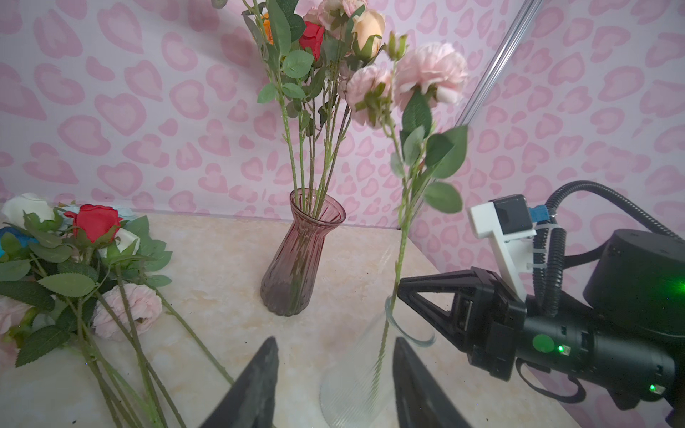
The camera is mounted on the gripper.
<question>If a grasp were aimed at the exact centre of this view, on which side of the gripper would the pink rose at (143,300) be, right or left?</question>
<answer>left</answer>
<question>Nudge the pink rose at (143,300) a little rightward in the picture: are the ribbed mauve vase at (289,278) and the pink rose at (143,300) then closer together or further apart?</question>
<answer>closer together</answer>
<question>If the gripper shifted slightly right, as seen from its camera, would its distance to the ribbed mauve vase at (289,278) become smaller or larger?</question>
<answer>larger</answer>
